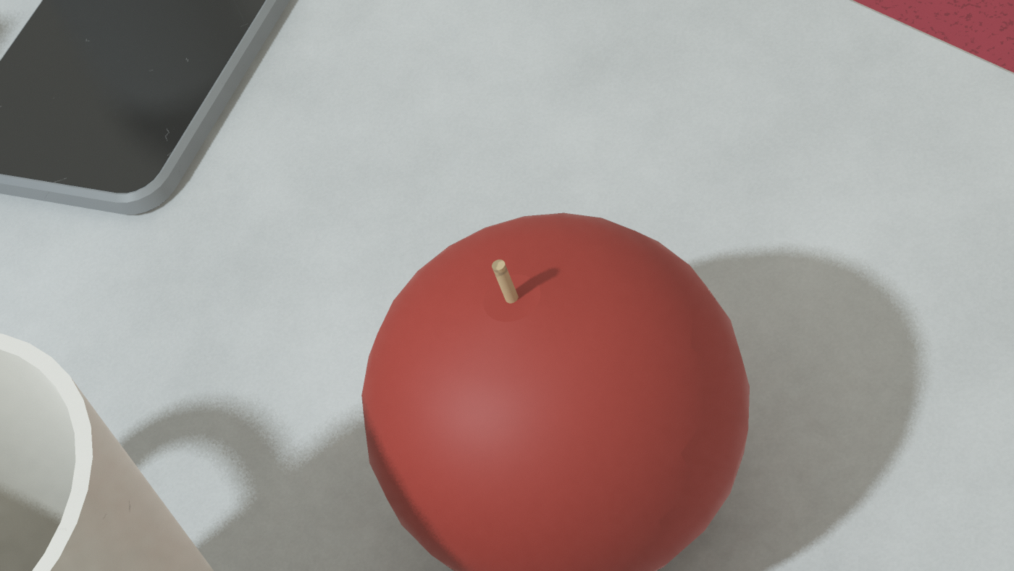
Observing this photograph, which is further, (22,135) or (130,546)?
(22,135)

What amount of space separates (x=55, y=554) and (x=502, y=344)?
93 millimetres

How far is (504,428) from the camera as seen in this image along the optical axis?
34.9cm

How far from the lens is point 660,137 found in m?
0.47

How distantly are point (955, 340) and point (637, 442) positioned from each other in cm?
10.0

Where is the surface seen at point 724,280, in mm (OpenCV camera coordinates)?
(51, -1, 441)

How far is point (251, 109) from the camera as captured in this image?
519 mm

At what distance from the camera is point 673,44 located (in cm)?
49.4

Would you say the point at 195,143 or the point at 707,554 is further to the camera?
the point at 195,143

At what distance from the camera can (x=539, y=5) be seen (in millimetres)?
516

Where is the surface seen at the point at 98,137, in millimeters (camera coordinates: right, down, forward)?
(-112, -40, 515)

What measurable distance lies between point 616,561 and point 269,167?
18.5 cm

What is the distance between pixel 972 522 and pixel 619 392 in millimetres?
88

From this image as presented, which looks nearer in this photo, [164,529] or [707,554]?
[164,529]

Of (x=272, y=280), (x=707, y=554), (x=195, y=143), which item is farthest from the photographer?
(x=195, y=143)

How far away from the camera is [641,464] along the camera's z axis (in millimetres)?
351

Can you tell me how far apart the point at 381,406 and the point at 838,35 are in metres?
0.18

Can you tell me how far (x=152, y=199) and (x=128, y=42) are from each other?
6.1 cm

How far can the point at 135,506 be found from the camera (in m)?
0.33

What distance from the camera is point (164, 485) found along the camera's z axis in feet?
1.46

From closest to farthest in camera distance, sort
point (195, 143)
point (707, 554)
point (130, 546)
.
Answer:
point (130, 546) < point (707, 554) < point (195, 143)

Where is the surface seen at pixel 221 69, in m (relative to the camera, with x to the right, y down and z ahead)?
(-0.079, -0.059, 0.520)

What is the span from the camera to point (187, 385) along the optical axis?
0.46 metres
